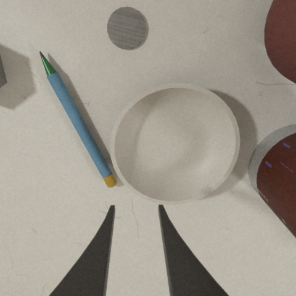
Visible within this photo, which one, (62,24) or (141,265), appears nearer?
(62,24)

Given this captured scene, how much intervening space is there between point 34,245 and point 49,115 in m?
0.120

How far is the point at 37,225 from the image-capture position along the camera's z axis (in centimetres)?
21.0

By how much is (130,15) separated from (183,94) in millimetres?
59

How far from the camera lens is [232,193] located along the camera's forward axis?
0.672 ft

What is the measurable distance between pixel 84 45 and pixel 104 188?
107 millimetres

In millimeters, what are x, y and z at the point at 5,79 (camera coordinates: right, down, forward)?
(-97, -46, 166)

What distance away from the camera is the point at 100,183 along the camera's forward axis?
19.8cm

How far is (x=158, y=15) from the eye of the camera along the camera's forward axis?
15.8 cm

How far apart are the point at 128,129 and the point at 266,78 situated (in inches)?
3.96

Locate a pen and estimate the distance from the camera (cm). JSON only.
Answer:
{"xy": [78, 122], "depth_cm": 17.2}

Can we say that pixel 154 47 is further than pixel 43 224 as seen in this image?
No

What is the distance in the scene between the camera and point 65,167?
0.192 meters

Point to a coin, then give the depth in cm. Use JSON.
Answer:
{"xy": [126, 28], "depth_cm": 15.8}

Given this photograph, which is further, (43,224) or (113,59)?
(43,224)

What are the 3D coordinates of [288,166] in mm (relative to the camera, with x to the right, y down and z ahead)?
(84, 11, 153)

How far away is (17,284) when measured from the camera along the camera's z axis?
0.761 ft

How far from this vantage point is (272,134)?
185 millimetres

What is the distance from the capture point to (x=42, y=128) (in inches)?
7.10
